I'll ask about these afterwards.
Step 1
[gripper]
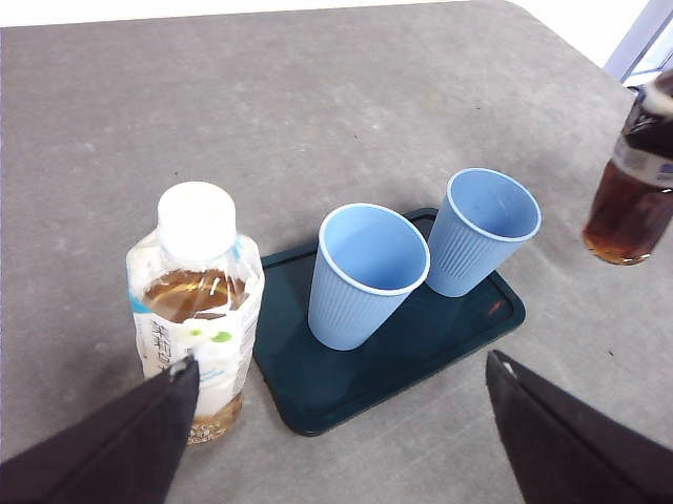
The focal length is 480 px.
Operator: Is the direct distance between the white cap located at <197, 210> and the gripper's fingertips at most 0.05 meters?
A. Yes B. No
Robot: B
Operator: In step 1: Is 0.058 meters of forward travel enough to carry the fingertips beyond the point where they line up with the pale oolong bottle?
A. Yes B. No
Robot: B
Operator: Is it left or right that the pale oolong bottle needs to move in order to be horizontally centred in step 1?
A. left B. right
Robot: B
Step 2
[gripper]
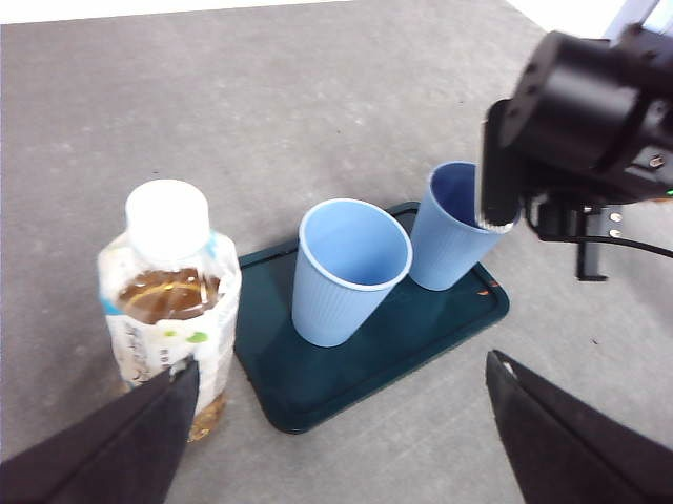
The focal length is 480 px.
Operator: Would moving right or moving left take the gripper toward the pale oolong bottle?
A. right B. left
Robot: B
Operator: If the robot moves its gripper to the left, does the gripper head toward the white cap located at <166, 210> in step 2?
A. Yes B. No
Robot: A
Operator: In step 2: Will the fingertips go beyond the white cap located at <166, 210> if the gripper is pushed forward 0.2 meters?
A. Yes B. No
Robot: A
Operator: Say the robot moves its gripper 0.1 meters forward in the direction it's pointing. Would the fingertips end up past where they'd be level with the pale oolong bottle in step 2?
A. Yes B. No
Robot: A
